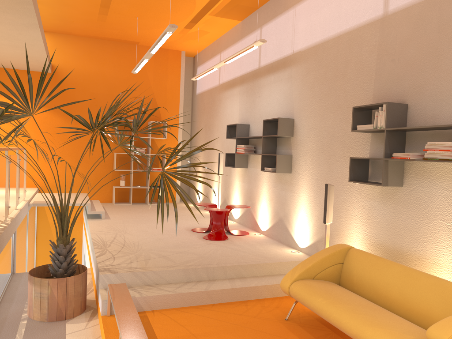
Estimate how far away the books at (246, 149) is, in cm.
679.2
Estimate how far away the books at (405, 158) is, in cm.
347.6
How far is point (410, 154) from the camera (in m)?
3.473
